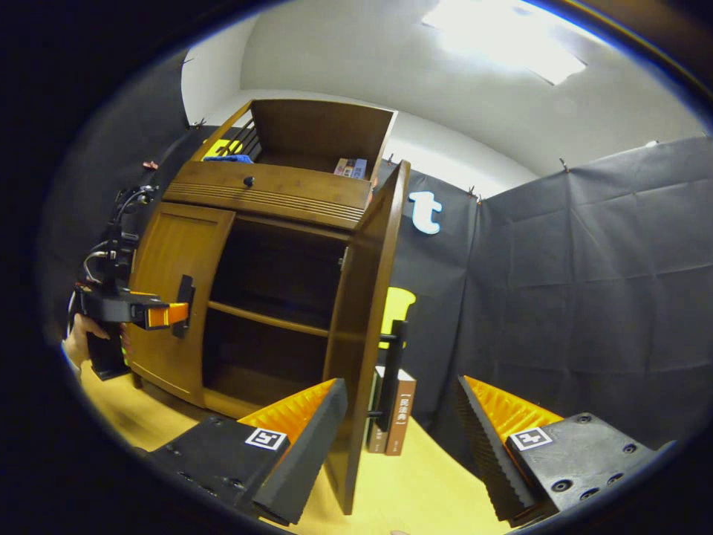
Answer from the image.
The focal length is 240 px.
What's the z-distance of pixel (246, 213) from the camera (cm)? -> 50.0 centimeters from the camera.
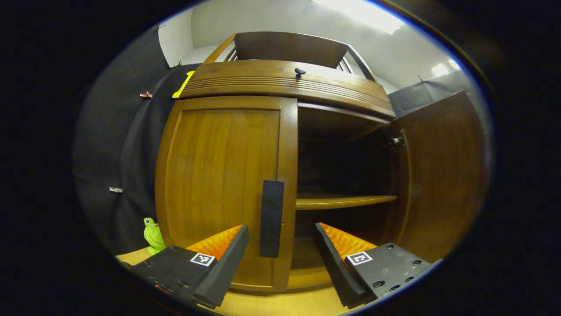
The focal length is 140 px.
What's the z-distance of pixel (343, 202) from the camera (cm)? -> 23.4 centimeters from the camera.
